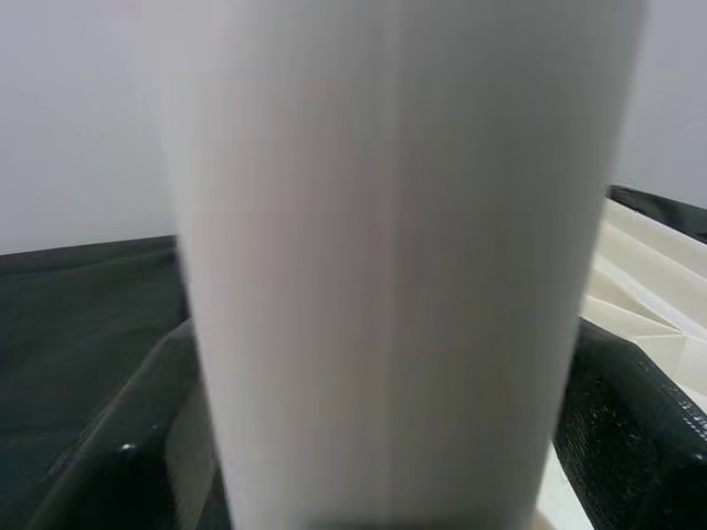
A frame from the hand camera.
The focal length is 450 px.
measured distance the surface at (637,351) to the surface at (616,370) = 8 millimeters
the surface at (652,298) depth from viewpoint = 291 millimeters
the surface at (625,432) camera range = 63 millimeters
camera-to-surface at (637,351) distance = 72 millimeters
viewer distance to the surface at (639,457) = 61 millimeters
